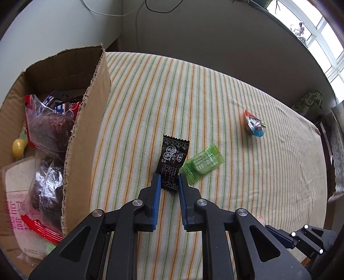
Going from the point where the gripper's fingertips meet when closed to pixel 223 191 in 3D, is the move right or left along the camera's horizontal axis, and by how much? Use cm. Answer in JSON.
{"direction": "right", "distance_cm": 6.1}

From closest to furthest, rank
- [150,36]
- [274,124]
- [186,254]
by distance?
1. [186,254]
2. [274,124]
3. [150,36]

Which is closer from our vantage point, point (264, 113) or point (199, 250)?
point (199, 250)

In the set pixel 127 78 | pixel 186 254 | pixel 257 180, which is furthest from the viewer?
pixel 127 78

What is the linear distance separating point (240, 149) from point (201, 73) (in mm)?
134

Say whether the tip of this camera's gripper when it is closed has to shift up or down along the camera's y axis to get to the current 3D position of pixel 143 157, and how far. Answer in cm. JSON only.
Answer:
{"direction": "up", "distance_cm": 2.1}

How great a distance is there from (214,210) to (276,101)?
11.37 inches

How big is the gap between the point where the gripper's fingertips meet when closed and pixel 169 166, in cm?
2.0

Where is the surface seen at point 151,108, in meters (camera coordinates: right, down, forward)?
(-0.021, -0.041, 0.152)

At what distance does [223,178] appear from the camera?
136 millimetres

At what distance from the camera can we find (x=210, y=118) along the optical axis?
160 millimetres

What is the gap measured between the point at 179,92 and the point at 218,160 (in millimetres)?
100

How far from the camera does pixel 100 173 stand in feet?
0.38

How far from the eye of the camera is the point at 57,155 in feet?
0.24

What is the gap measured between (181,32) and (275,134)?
51.3 centimetres

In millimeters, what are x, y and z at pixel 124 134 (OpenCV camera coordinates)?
(-48, -9, 136)

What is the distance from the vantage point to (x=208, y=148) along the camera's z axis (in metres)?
0.14

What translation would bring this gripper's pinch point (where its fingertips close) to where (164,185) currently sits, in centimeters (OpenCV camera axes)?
(-0.5, 0.6, -1.0)

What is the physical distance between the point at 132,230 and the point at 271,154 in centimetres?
20.8

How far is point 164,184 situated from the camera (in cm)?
11.9

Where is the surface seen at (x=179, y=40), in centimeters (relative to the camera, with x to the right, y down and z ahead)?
(4.1, -43.8, 44.0)

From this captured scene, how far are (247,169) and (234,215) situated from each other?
3.84 inches

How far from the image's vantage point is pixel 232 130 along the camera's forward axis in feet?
0.53

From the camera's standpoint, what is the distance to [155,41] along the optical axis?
0.45 metres

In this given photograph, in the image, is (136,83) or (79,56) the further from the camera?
(136,83)

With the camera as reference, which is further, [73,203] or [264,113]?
[264,113]

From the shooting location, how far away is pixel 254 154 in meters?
0.15
